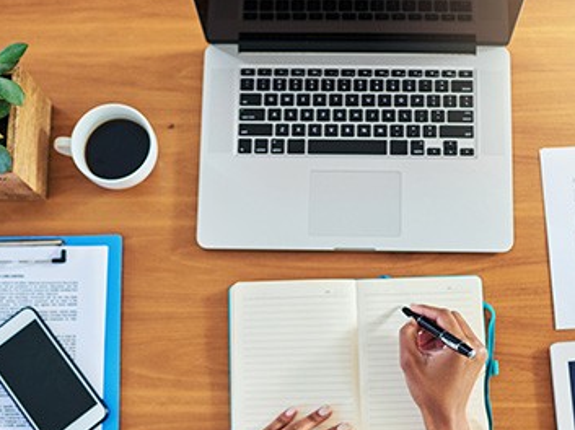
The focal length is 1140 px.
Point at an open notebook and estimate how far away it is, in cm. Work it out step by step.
Position in the image: (344, 359)
Opposite edges: (233, 342), (481, 378)
Size in the image = sqrt((481 - 233)**2 + (378 - 342)**2) = 251 px
True size ~ 27.6 cm
Distance from the camera = focal length * true size / size in the image = 1140 * 27.6 / 251 = 125.4 cm
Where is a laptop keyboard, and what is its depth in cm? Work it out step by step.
Position in the image: (355, 111)
Opposite edges: (238, 109), (474, 113)
Size in the image = sqrt((474 - 238)**2 + (113 - 109)**2) = 236 px
True size ~ 26.9 cm
Distance from the camera = focal length * true size / size in the image = 1140 * 26.9 / 236 = 129.9 cm
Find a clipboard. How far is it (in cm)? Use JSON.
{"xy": [111, 368], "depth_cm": 127.4}
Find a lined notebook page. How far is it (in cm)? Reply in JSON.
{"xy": [388, 377], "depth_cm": 125.8}
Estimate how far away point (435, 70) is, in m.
1.31
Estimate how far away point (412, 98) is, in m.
1.30
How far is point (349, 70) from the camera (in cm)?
130.7
